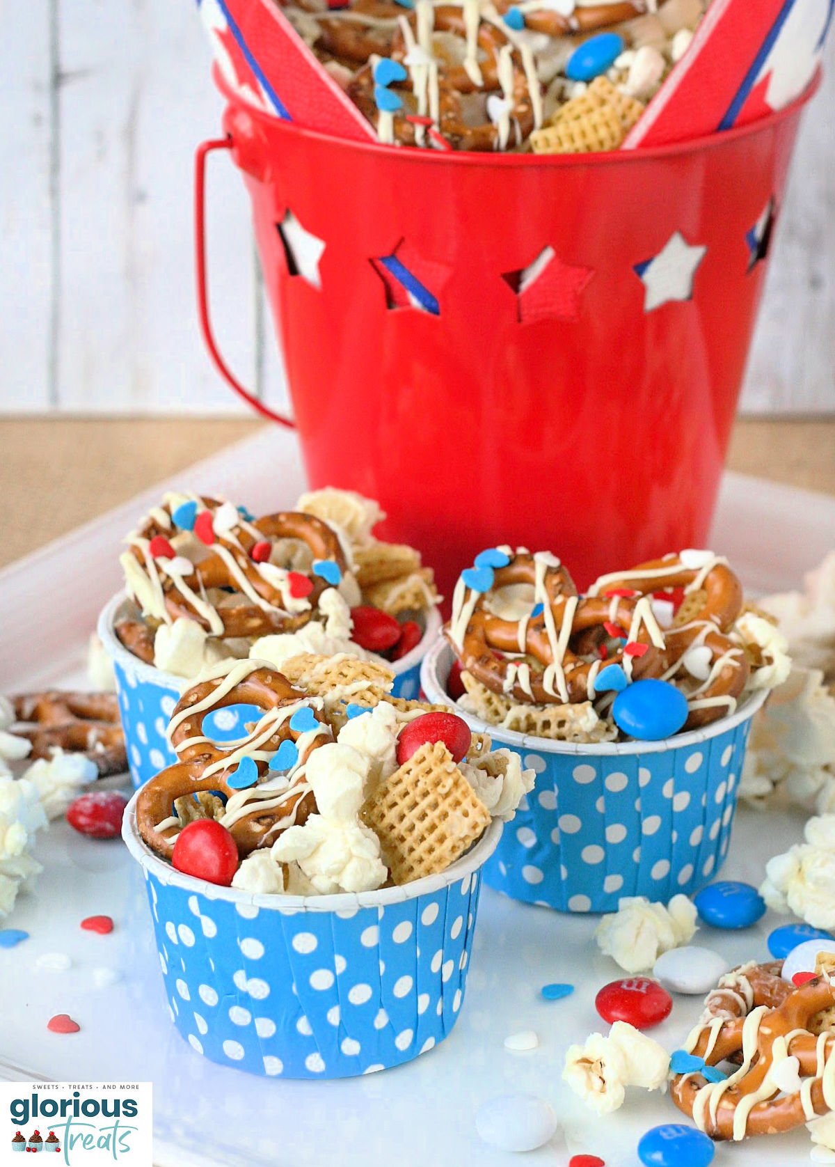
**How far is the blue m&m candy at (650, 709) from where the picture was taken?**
around 0.458 meters

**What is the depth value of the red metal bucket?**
around 0.527 meters

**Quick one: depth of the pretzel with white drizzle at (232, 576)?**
around 0.496 meters

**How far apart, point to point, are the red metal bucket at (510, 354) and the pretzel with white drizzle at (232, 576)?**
around 0.079 meters

